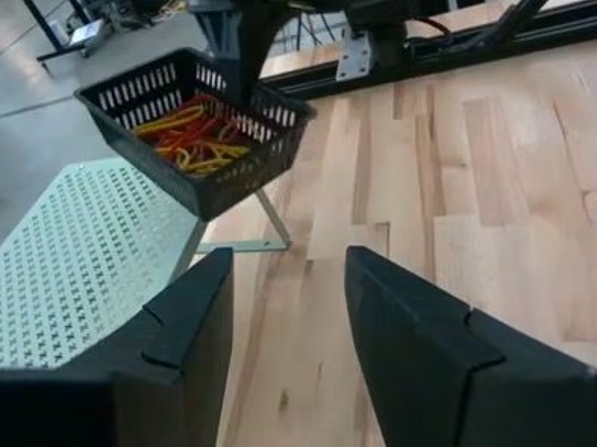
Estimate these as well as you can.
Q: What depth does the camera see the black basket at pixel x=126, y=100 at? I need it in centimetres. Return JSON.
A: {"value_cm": 41.2}
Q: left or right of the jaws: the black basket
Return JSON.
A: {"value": "left"}
